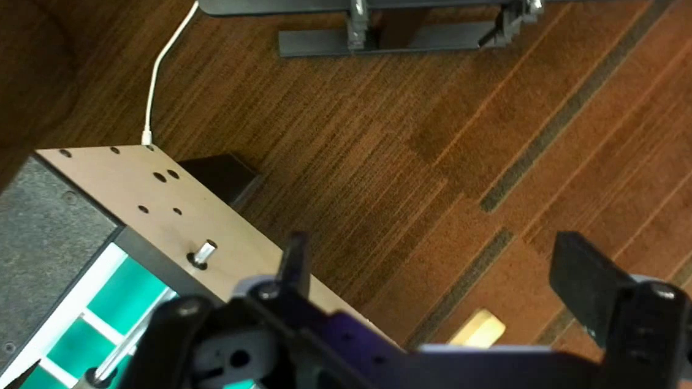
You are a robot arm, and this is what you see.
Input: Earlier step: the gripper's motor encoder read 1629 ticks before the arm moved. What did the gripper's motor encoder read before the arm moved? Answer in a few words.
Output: 1629 ticks
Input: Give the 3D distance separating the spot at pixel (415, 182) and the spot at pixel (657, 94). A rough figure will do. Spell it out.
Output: Seventy-four centimetres.
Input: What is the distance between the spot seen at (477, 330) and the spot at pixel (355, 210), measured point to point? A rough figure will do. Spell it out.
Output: Eighty-six centimetres.
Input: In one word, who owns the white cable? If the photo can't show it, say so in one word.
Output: Unknown
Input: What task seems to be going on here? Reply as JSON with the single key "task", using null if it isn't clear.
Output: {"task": null}
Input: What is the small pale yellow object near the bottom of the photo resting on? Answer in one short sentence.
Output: It appears to be resting on the striped brown carpet.
